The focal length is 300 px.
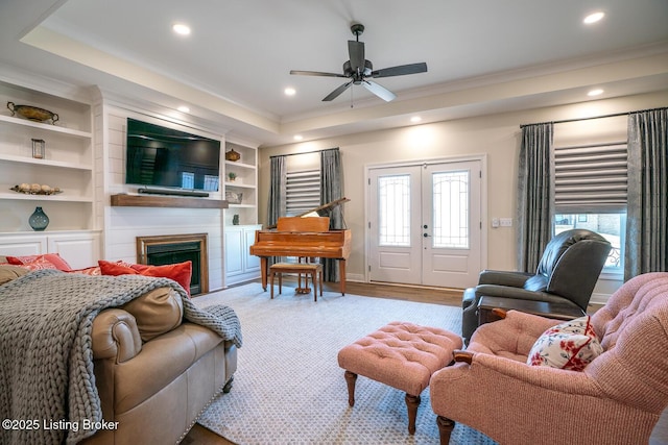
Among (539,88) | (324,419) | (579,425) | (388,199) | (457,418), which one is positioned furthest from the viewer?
(388,199)

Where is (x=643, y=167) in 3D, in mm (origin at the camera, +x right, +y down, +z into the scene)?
(3741, -669, 3627)

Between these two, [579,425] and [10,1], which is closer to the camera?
[579,425]

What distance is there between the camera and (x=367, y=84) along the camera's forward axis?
3.19 m

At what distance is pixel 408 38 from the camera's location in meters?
3.16

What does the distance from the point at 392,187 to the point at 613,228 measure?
3.01 m

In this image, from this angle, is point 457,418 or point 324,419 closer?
point 457,418

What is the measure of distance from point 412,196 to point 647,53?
3.09 meters

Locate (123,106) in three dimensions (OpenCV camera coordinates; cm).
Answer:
(-264, -145, 377)

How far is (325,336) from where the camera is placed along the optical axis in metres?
2.97

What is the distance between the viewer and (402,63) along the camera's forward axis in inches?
146

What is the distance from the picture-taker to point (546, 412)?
3.53 ft

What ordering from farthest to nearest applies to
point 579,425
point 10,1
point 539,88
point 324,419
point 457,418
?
point 539,88 > point 10,1 > point 324,419 > point 457,418 > point 579,425

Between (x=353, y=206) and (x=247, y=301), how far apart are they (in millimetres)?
2488

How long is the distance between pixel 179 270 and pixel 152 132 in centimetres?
306

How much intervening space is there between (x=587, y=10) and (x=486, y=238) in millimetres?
2828

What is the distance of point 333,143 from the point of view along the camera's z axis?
5.70 metres

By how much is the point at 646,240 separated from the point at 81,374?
17.2 ft

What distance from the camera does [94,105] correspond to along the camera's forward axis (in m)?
3.68

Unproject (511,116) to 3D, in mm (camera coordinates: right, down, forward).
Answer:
(2592, -1551, 4371)

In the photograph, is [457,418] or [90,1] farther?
[90,1]

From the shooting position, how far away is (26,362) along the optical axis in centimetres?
107

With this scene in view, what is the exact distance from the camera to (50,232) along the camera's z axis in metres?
3.23
